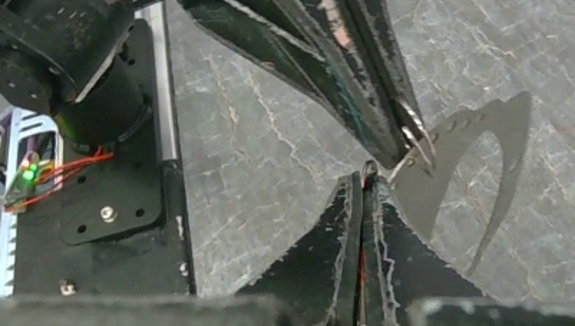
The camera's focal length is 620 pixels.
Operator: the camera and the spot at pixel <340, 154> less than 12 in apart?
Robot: Nope
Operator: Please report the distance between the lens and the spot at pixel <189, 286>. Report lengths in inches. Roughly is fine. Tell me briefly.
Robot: Roughly 16 in.
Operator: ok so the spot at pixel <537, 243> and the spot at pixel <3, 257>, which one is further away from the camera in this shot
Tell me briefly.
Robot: The spot at pixel <3, 257> is further away.
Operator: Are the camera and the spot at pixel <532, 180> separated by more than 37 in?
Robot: Nope
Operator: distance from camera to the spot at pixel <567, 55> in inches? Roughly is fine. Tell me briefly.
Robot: About 17 in from the camera.
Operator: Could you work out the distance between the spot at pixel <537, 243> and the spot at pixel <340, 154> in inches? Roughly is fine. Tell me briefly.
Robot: My estimate is 6 in.
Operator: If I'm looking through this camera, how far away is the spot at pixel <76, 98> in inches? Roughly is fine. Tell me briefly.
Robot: Somewhere near 15 in.
